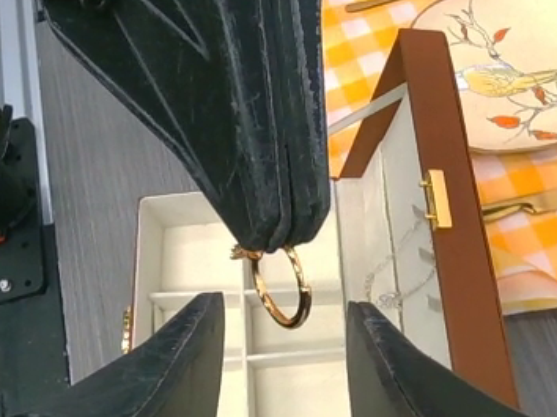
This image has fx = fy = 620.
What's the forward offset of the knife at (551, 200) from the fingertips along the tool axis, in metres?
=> approx. 0.29m
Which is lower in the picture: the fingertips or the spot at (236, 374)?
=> the spot at (236, 374)
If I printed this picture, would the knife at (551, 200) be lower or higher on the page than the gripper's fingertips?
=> higher
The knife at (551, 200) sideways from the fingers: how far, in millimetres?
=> 225mm right
